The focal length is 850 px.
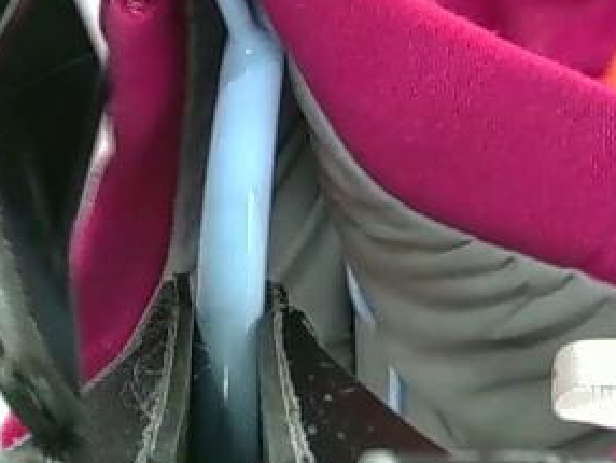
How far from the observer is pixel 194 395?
11.3 centimetres

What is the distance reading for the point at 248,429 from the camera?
0.111m

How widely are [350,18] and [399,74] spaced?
12mm

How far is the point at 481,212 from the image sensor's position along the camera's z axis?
5.77 inches

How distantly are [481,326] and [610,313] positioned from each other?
0.072ft

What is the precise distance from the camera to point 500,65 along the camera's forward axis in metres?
0.134

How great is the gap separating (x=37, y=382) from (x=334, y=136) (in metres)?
0.074

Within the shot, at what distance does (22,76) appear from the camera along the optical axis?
0.442 ft

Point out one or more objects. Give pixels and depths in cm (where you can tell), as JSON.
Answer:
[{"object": "skirt", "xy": [526, 100], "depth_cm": 13.7}, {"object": "light blue hanger", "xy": [229, 164]}]

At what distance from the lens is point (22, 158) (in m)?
0.129

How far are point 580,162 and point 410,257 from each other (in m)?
0.033

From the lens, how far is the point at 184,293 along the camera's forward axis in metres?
0.136

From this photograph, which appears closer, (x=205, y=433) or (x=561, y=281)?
(x=205, y=433)

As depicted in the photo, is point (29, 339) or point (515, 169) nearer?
point (29, 339)

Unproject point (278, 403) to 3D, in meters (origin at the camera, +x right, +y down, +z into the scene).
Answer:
(-0.003, 0.019, 0.093)

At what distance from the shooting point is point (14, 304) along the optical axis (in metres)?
0.084

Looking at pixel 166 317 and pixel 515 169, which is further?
pixel 515 169

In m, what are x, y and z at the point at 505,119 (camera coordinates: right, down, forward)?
(0.032, -0.018, 0.138)
